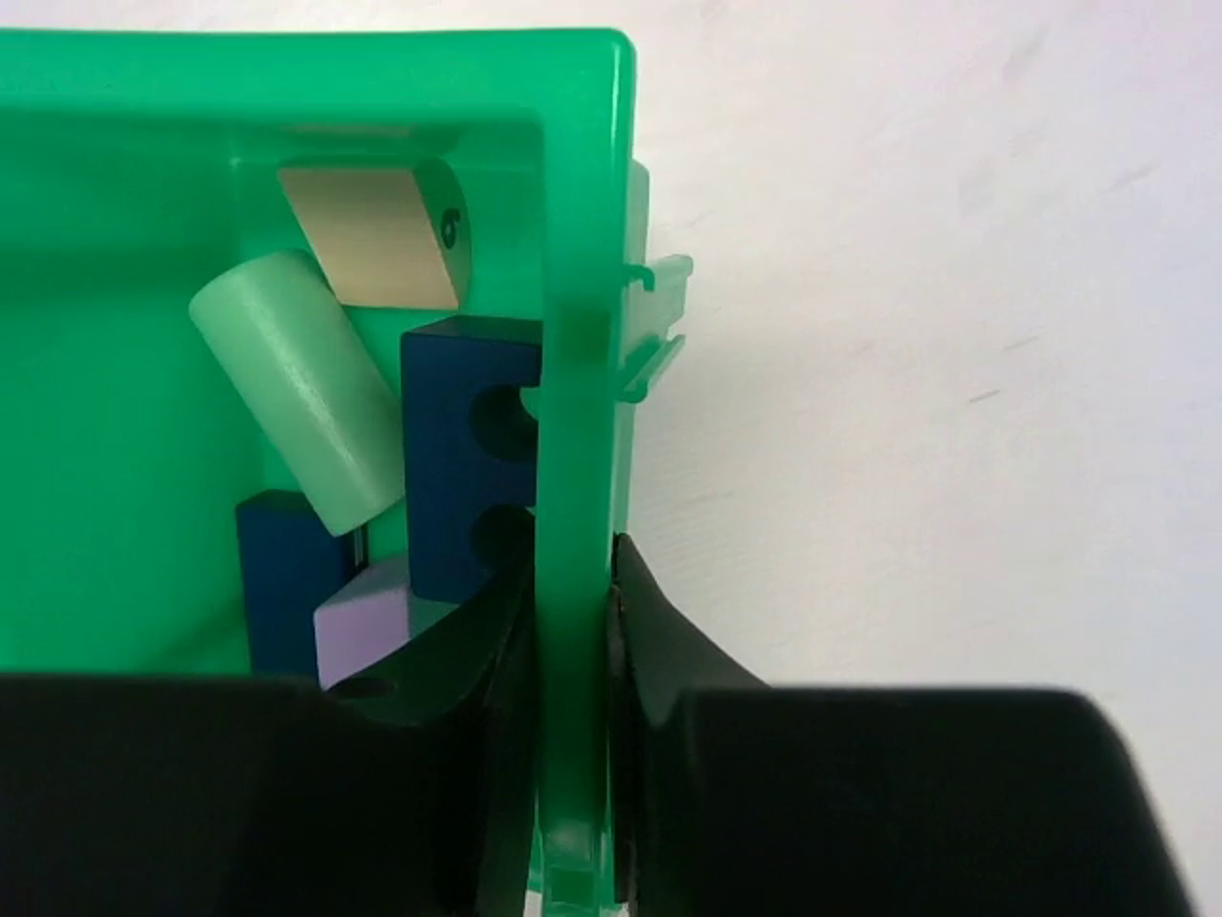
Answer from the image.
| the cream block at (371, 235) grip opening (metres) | 0.03 |
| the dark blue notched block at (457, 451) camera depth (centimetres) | 15 |
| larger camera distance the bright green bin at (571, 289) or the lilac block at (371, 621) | lilac block |
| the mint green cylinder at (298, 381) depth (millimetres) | 155 |
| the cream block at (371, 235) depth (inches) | 6 |
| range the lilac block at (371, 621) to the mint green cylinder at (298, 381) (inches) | 2 |
